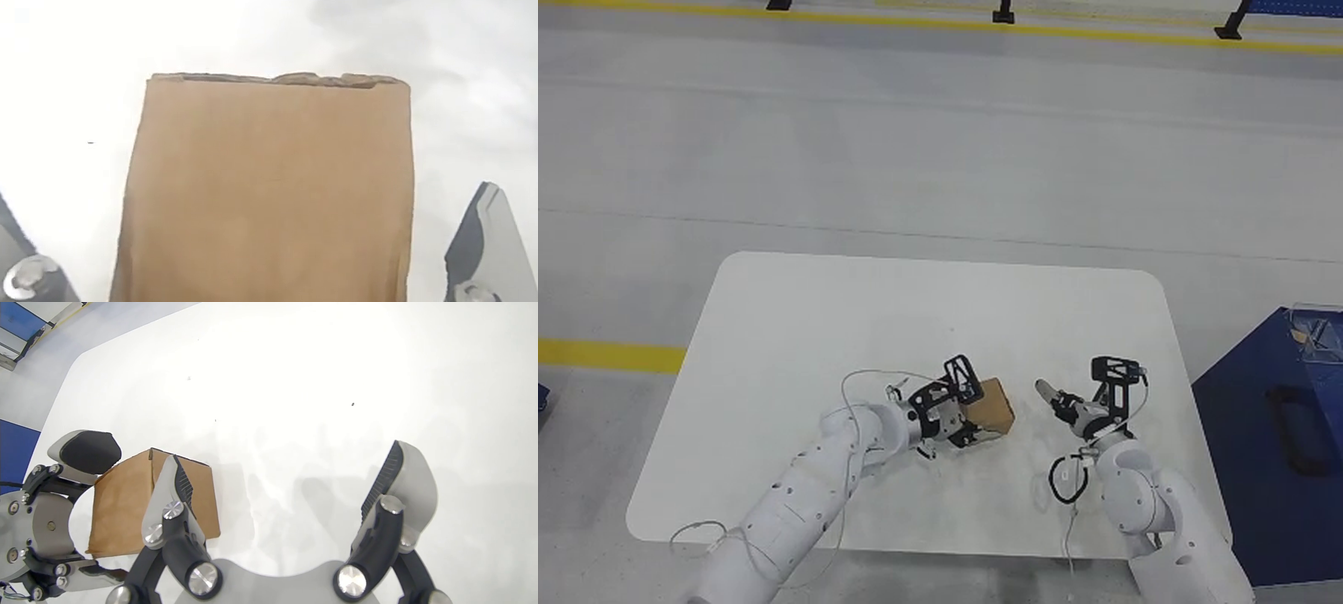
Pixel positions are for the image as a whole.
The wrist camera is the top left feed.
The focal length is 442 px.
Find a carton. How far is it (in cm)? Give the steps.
Location: (265, 227)
Edge pixels: (122, 216), (412, 227)
Apparent size = √((412 - 122)² + (227 - 216)²) = 290 px
Actual size ≈ 7.9 cm
Distance from the camera = focal length · actual size / apparent size = 442 · 7.9 / 290 = 12.0 cm
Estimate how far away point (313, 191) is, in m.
0.12
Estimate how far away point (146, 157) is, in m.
0.13
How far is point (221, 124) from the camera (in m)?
0.13
